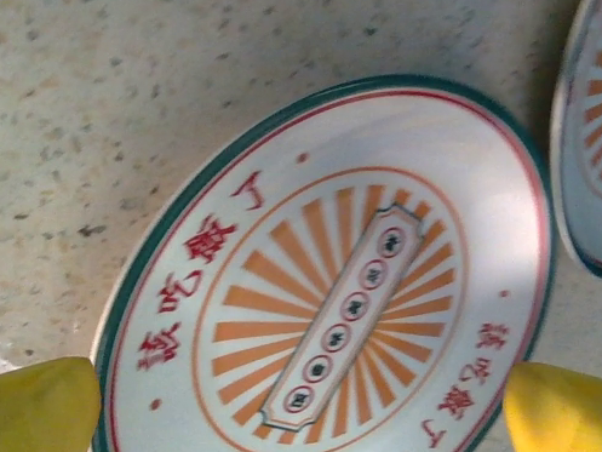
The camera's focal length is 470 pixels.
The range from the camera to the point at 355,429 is 18.8 cm.
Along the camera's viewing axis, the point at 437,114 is 14.4 cm out.
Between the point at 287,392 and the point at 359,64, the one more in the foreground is the point at 359,64.
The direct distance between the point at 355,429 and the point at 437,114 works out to 12.4 cm.
